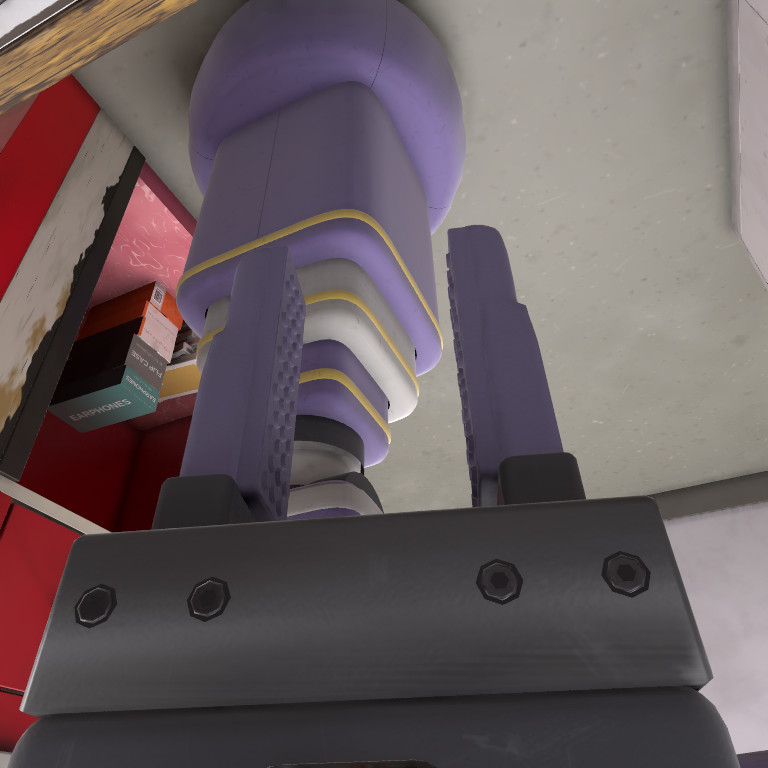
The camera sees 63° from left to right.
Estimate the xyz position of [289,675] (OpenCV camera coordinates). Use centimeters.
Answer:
(-0.9, 2.9, 6.2)

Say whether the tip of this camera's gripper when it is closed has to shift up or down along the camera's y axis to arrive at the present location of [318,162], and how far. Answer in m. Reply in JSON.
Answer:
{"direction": "up", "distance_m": 0.231}

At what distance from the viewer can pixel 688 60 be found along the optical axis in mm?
998

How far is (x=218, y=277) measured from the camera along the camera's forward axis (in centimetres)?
67.1

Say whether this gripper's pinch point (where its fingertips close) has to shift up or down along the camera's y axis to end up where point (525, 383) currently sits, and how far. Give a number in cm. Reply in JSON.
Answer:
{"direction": "down", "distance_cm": 2.4}

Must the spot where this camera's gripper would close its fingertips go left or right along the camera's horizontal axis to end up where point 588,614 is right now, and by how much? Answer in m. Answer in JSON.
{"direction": "right", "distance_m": 0.023}

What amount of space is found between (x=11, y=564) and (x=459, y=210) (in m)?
0.944

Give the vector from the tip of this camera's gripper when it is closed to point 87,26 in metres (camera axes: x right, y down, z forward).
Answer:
(-0.138, -0.145, 0.165)

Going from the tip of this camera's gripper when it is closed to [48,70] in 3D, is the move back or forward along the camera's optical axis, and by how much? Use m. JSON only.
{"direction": "forward", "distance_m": 0.180}

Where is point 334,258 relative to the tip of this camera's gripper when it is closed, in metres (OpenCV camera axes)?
(-0.050, -0.108, 0.523)

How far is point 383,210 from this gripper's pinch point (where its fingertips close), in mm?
588

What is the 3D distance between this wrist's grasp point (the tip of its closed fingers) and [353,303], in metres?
0.493

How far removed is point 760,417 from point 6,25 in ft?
6.530

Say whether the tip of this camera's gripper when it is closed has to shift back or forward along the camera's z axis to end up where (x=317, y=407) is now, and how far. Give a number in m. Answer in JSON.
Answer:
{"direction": "forward", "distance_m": 0.464}

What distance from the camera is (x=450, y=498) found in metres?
2.165

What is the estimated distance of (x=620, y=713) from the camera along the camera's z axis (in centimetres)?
5.6

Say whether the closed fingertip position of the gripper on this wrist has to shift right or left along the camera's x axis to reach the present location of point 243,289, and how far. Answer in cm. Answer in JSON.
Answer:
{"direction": "left", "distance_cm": 2.4}

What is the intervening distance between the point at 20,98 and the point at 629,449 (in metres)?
1.902

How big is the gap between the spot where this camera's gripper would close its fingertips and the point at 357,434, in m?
0.504

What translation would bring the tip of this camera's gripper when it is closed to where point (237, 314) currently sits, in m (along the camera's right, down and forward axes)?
(-0.024, 0.011, -0.017)
